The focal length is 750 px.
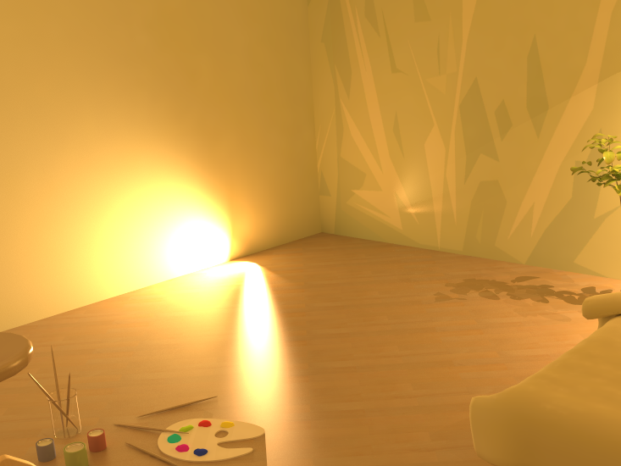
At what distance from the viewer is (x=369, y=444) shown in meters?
2.52

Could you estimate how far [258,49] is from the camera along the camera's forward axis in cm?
487

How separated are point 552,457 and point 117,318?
2652mm

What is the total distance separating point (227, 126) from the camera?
4752 mm

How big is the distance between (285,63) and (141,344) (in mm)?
2345

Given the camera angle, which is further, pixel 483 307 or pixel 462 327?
pixel 483 307

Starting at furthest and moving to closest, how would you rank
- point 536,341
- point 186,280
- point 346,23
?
1. point 346,23
2. point 186,280
3. point 536,341

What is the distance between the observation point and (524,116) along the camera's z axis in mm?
4214

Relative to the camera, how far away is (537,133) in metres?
4.18

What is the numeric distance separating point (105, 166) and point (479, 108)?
2162 millimetres

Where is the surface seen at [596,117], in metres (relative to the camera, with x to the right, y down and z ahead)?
(1.48, -0.60, 3.94)

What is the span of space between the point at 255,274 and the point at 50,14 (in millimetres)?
1848

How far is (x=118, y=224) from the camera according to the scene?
4255 millimetres

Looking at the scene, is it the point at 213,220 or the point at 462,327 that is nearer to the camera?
the point at 462,327

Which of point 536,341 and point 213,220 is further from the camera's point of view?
point 213,220

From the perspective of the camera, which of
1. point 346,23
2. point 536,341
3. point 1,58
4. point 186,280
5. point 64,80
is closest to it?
point 536,341

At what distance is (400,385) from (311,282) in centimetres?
146

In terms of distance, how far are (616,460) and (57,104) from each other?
127 inches

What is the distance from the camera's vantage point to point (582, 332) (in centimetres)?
336

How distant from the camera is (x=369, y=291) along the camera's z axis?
13.5 ft

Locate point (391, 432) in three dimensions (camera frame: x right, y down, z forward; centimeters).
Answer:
(28, 69, 259)

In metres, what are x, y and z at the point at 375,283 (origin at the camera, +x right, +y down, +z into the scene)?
(0.37, 0.28, 4.24)

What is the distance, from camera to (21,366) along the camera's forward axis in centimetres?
200
